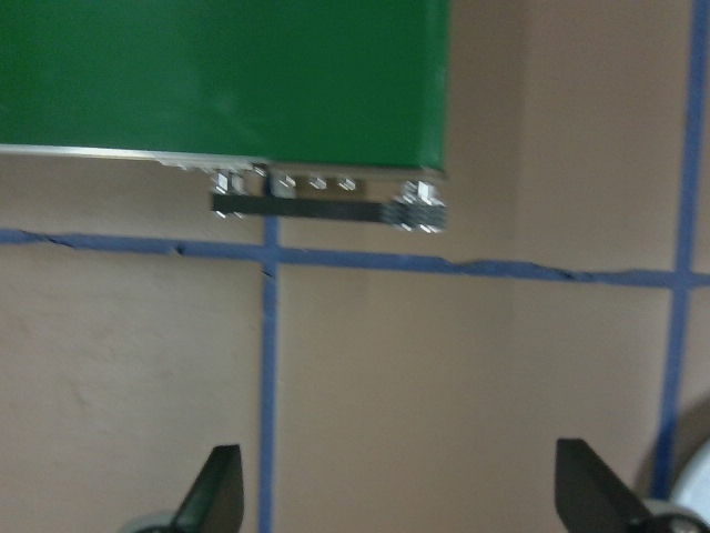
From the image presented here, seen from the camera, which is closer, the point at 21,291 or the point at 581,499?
the point at 581,499

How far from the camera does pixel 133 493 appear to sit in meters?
0.342

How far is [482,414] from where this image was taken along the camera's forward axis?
1.035ft

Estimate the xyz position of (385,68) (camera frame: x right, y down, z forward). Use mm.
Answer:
(12, -90, 235)

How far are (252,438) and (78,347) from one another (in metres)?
0.129

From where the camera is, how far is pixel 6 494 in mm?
352

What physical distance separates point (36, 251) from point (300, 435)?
0.683ft

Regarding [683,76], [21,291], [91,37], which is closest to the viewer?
[91,37]

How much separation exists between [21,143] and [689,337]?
1.233 feet

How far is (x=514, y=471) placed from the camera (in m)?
0.317

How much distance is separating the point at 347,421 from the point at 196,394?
3.90 inches

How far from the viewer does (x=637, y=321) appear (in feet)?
0.991

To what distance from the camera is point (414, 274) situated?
31.1 cm

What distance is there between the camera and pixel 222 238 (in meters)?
0.319

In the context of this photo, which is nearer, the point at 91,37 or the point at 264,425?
the point at 91,37

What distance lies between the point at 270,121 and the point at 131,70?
0.235ft

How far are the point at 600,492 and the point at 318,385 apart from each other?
22.2 centimetres

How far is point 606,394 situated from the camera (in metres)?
0.308

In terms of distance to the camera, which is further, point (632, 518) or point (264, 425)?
point (264, 425)

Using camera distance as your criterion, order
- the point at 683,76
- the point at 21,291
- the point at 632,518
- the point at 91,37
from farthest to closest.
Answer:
the point at 21,291
the point at 683,76
the point at 91,37
the point at 632,518

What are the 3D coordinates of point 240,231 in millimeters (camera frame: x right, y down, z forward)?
(-74, -21, 318)

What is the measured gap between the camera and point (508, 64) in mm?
295

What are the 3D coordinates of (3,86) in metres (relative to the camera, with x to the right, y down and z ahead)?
(-0.174, -0.088, 0.250)
